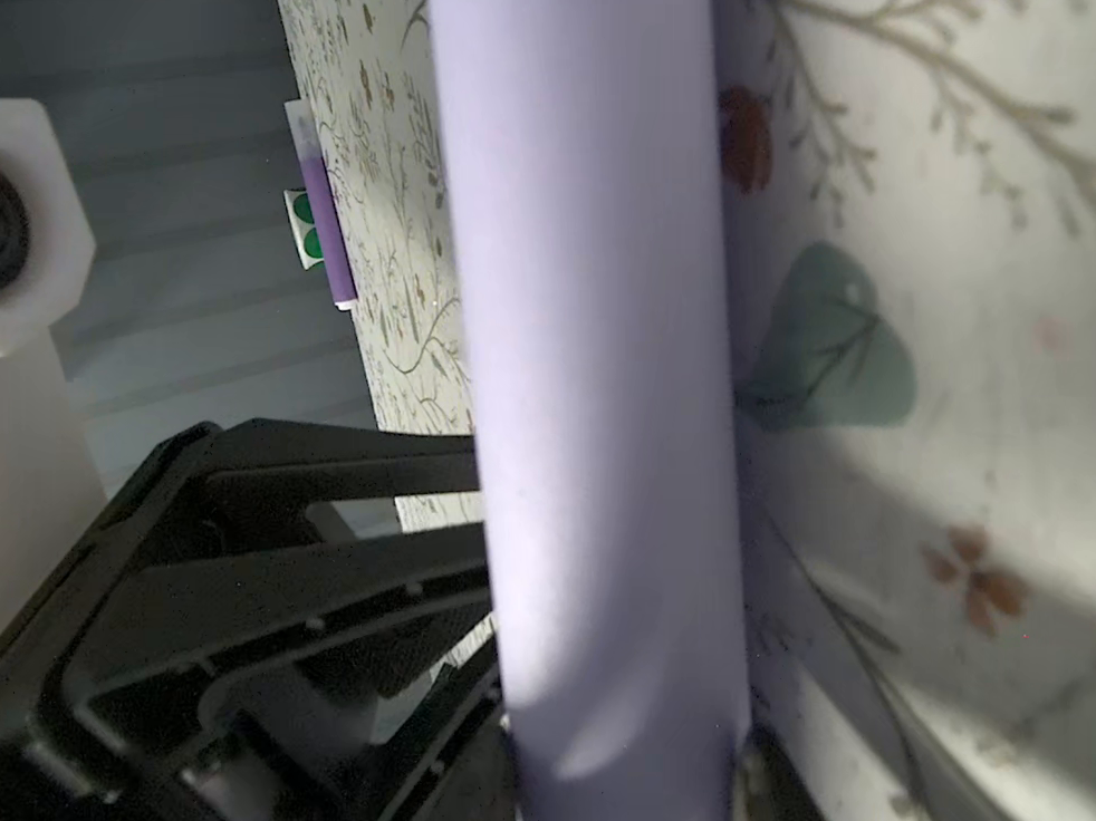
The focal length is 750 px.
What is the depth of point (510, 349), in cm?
7.9
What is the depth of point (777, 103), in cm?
7.9
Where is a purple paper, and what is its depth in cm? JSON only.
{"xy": [607, 285], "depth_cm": 7.5}
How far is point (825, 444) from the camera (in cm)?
8.6
